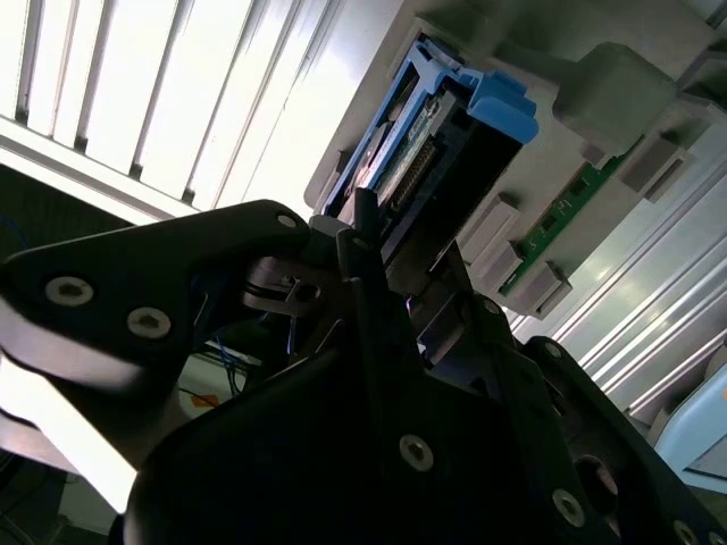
Using depth, how far is pixel <326, 114> from the disk at <398, 170>?
1. 8.6 centimeters
2. 16.7 centimeters
Answer: 2
Which one is closer up, the disk at <398, 170> or pixel <256, 462>?
1. pixel <256, 462>
2. the disk at <398, 170>
Answer: 1
Check which of pixel <539, 235> and pixel <73, 382> is farther from the camera.
1. pixel <73, 382>
2. pixel <539, 235>
Answer: 2
Check whether the distance from the camera to pixel <537, 25> exceeds 18 centimeters.
1. No
2. Yes
Answer: 2
